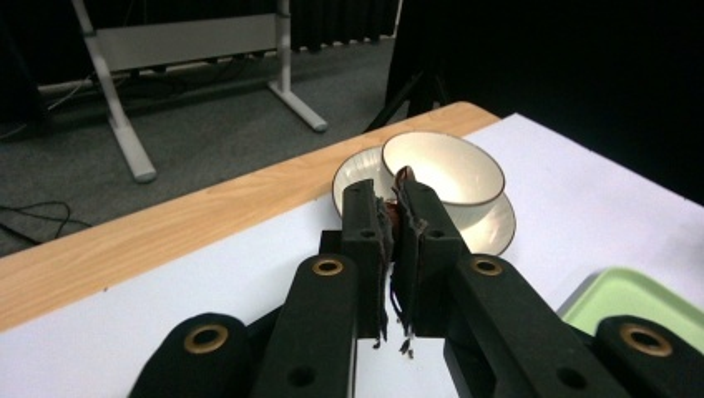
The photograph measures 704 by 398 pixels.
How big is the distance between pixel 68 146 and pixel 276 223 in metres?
1.507

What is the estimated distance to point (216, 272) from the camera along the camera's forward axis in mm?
304

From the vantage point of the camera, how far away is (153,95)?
1.752m

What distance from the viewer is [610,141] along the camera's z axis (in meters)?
0.840

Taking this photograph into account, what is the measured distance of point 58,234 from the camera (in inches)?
43.28

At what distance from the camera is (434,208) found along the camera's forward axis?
0.095 metres

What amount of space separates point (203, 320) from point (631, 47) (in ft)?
3.277

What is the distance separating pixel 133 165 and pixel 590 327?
1.443 metres

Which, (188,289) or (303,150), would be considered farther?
(303,150)

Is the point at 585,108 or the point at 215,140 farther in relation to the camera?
the point at 215,140

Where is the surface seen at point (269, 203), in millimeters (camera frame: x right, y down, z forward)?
(-92, 4, 403)

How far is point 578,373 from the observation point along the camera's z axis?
48mm

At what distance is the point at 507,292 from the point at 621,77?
3.174 ft

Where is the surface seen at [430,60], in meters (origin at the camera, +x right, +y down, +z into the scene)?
(0.307, -0.545, 1.408)

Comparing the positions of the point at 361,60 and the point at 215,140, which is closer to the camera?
the point at 215,140

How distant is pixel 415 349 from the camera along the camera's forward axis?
0.897 feet

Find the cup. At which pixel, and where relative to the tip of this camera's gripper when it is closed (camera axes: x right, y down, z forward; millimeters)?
(445, 168), offset (88, -40, 261)

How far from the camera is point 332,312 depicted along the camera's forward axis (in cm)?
6.1
